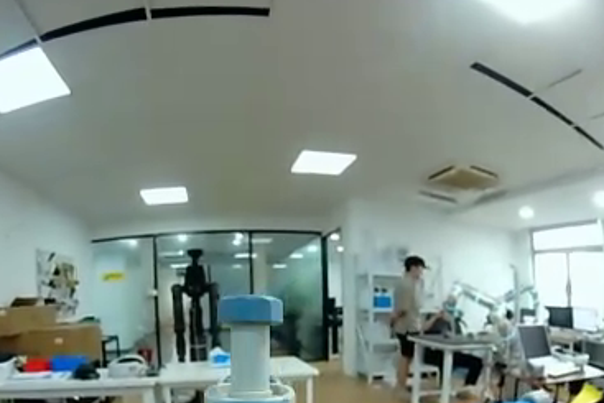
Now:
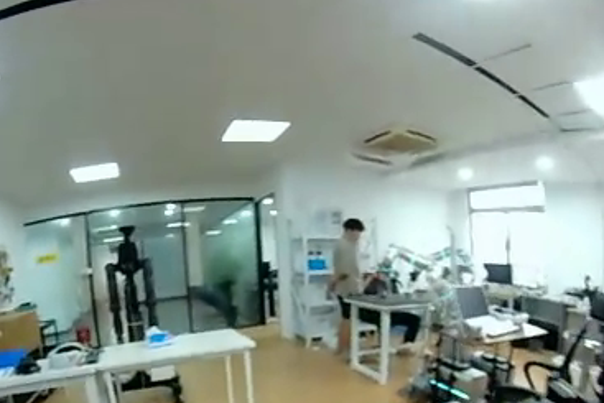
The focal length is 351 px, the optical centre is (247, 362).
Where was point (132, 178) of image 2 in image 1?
[200, 204]
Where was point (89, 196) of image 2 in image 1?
[158, 219]
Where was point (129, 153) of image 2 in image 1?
[198, 179]
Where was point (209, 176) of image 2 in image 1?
[278, 208]
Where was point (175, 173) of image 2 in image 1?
[242, 203]
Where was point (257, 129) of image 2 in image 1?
[325, 161]
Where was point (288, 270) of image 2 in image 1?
[353, 307]
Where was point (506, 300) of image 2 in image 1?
[566, 343]
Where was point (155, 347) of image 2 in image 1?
[217, 368]
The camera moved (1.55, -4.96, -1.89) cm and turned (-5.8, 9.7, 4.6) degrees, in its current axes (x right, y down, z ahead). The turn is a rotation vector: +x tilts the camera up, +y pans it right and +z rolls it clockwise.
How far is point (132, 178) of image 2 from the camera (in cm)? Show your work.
Same point in image 1: (200, 204)
Lens distortion: too large to triangulate
Depth by eye ≈ 442.2 cm
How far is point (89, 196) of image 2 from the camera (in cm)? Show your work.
Same point in image 1: (158, 219)
Lens distortion: too large to triangulate
Depth by eye ≈ 489.2 cm
